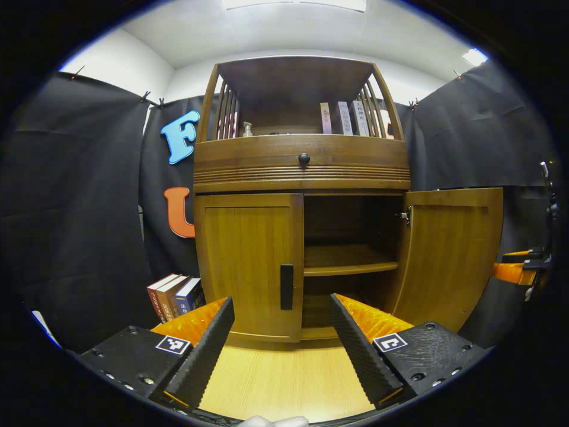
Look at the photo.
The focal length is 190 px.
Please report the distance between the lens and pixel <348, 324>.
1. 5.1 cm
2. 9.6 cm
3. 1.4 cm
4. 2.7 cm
2
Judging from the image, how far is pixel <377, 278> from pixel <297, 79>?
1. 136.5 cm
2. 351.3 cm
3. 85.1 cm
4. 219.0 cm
3
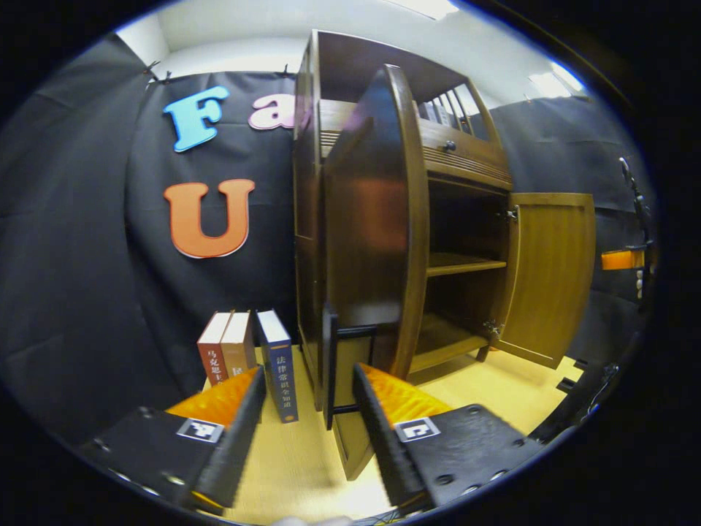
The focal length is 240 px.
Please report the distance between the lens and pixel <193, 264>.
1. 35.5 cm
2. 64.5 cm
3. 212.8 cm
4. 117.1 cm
2
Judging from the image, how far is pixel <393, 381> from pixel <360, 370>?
2.7 cm
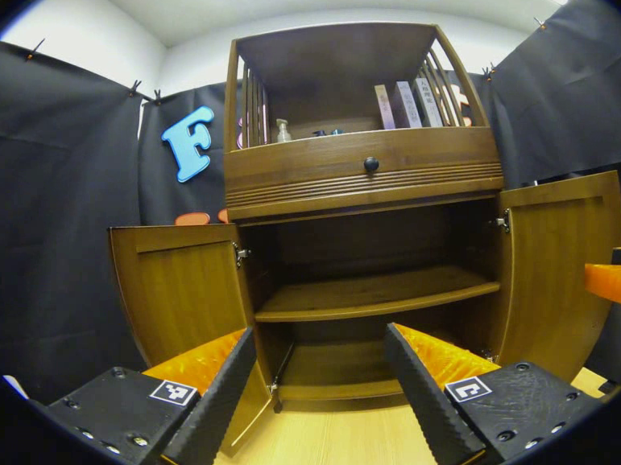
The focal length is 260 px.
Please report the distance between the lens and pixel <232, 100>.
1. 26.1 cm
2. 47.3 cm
2
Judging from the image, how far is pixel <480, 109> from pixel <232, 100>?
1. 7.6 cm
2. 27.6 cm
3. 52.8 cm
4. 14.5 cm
3
